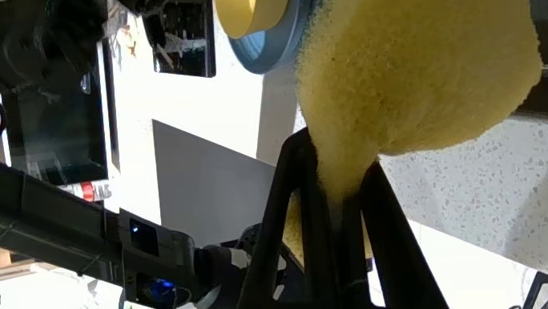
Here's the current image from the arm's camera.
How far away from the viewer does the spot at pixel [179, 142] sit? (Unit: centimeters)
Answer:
131.1 centimeters
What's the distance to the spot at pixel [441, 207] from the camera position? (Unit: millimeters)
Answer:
406 millimeters
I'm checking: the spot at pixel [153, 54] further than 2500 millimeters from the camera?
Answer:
no
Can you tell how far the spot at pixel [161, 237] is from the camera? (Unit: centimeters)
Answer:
60.5 centimeters
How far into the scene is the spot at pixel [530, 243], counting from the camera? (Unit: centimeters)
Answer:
34.0 centimeters
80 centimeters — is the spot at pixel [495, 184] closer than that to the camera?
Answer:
yes
